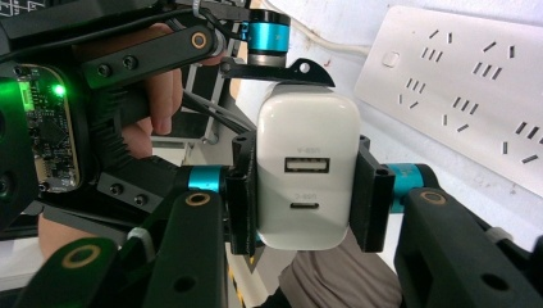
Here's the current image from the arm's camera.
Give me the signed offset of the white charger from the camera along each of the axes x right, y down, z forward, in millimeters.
(12, -6, 89)

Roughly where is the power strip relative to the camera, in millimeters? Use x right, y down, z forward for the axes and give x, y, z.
(133, -57, 204)

